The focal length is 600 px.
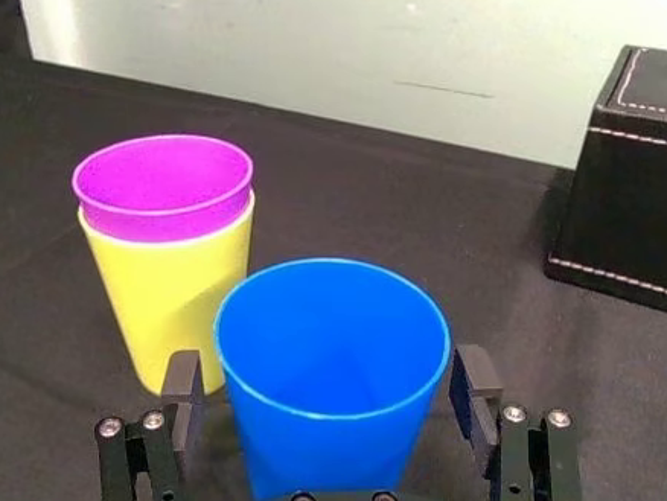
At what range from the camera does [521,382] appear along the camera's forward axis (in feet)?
0.863

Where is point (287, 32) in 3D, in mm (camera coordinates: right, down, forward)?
(-61, -284, 775)

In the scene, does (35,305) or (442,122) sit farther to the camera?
(442,122)

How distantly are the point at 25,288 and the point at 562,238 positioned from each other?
277 mm

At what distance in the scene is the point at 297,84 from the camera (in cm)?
80.7

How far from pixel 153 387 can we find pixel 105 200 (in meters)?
0.080

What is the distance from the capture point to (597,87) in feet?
2.122

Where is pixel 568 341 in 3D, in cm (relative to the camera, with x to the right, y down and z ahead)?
(10.9, 4.2, 28.6)

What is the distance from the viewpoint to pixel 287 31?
77.4 cm

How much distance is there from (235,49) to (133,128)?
1.278 ft

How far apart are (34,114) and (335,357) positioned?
421mm

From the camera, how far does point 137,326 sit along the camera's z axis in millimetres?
217

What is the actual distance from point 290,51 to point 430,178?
44.2 cm

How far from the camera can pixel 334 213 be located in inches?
14.79

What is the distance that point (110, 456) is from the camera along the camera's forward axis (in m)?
0.148

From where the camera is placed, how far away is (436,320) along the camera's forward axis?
6.94 inches

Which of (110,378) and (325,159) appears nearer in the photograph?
(110,378)

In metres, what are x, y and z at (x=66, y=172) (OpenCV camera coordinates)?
(-0.189, -0.055, 0.410)

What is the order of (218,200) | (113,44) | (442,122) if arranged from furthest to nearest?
(113,44) > (442,122) > (218,200)

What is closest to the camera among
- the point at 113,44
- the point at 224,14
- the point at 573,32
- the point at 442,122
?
the point at 573,32

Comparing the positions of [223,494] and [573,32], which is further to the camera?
[573,32]

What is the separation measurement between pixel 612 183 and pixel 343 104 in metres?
0.541

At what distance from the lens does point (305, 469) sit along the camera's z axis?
151 millimetres
